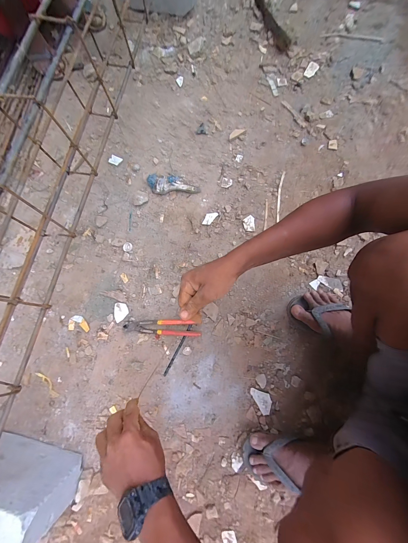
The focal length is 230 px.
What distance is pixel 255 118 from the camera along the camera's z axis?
2.594 feet

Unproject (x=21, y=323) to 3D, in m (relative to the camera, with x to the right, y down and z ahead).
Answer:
(-0.543, 0.155, 0.694)

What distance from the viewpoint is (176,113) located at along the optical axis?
812mm

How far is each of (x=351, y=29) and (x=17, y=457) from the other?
5.362ft

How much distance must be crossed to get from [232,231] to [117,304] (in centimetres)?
40.7

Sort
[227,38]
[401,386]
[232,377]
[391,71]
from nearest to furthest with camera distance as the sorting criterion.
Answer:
1. [401,386]
2. [232,377]
3. [391,71]
4. [227,38]

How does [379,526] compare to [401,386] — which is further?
[401,386]

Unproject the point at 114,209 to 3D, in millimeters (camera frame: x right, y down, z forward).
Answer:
(-292, -203, 766)

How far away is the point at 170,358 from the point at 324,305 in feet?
1.41

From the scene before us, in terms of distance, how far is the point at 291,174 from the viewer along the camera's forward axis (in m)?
0.74

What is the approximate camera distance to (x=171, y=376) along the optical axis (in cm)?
62.9

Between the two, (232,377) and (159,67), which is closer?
(232,377)

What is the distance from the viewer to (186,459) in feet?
1.90

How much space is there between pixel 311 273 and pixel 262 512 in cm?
59.3

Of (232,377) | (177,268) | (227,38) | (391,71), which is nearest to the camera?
(232,377)

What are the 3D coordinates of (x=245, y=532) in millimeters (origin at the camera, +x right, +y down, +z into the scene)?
(96, 598, 533)

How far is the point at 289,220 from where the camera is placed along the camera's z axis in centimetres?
39.6

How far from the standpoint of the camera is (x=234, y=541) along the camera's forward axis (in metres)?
0.53

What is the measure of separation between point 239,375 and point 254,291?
233 millimetres

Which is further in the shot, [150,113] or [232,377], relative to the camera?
[150,113]

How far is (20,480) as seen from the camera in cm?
47.4

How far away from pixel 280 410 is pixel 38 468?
572 millimetres

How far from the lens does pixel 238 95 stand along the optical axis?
2.619 ft
